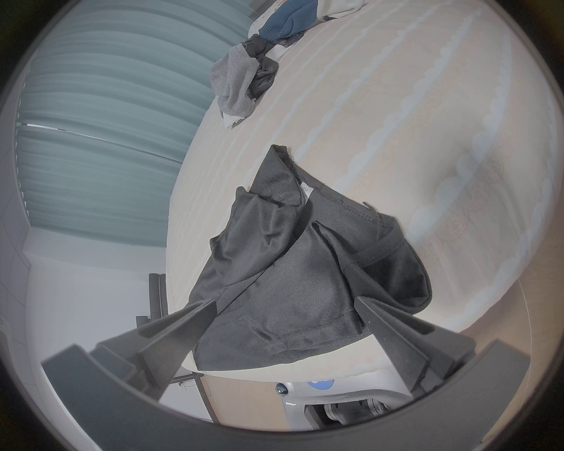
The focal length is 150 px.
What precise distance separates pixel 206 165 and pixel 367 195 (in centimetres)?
52.5

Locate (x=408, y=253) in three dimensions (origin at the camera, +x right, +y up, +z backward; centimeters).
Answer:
(8.7, -1.9, -8.5)

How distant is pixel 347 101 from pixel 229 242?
258 mm

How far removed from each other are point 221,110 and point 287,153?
0.842ft

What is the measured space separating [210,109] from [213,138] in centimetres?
58.1

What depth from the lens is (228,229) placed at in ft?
0.834

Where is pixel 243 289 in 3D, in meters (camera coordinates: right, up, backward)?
(-0.056, -0.092, -0.210)

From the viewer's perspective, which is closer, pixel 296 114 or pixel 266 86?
pixel 296 114

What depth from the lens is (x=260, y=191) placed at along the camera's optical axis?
21.1 cm

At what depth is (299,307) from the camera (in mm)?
138

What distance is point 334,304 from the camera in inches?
4.43

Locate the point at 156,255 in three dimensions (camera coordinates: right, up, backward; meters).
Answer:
(-2.086, -0.484, -2.048)

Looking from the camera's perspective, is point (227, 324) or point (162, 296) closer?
point (227, 324)

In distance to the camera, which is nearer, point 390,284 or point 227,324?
point 390,284

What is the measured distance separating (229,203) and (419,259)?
0.294m

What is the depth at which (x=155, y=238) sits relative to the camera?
196.7 cm

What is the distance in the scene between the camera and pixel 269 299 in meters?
0.164

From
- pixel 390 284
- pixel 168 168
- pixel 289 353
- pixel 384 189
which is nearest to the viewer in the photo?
pixel 390 284

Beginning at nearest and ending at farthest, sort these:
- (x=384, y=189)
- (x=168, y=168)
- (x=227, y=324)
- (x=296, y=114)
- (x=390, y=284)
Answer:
(x=390, y=284) → (x=384, y=189) → (x=296, y=114) → (x=227, y=324) → (x=168, y=168)

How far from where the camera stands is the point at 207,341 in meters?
0.280

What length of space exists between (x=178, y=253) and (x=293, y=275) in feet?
2.281

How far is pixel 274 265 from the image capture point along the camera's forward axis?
175mm

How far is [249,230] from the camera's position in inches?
8.10
